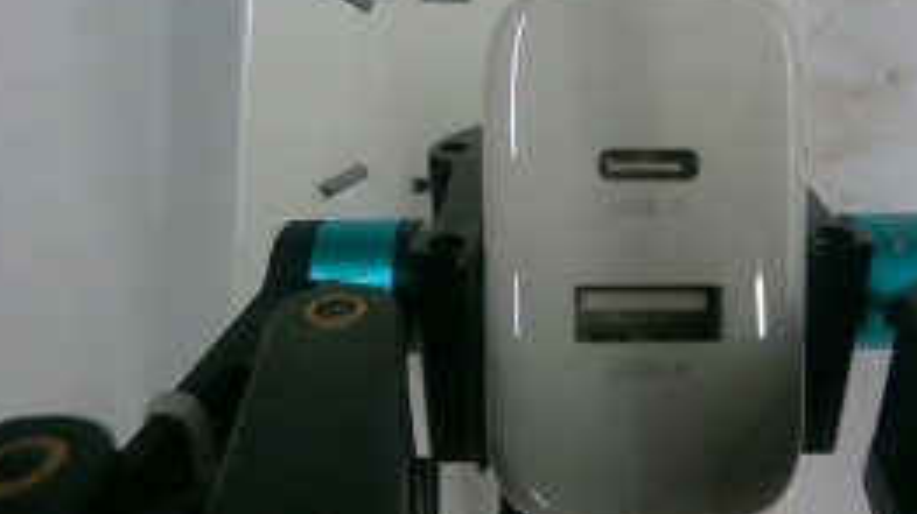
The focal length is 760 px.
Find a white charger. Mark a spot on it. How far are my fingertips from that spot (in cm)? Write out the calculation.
Where the fingertips would meet: pixel (608, 287), depth ≈ 11.2 cm
White charger: pixel (645, 204), depth ≈ 8.3 cm
Forward = object depth - fingertip depth = 8.3 - 11.2 = -2.9 cm
Right of the fingertips ≈ 0.2 cm
Down from the fingertips ≈ -1.1 cm
Total distance = sqrt(forward^2 + right^2 + down^2) = sqrt((-2.9)^2 + 0.2^2 + (-1.1)^2) = 3.1 cm
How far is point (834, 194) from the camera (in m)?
0.147
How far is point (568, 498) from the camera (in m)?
0.086
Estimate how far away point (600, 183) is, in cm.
8.3
